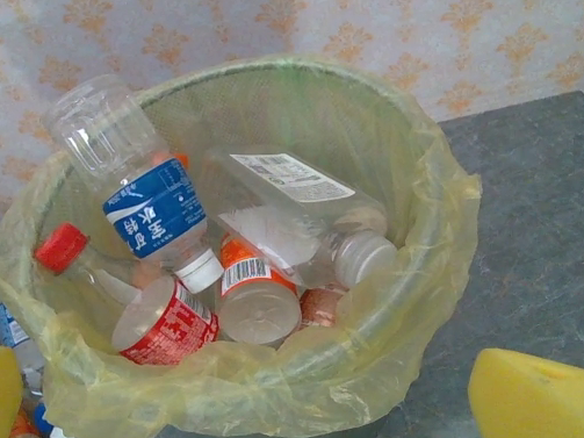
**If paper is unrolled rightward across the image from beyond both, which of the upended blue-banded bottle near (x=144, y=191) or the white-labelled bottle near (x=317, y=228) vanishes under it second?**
The white-labelled bottle

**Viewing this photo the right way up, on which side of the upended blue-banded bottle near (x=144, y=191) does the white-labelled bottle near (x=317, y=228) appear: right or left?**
Right

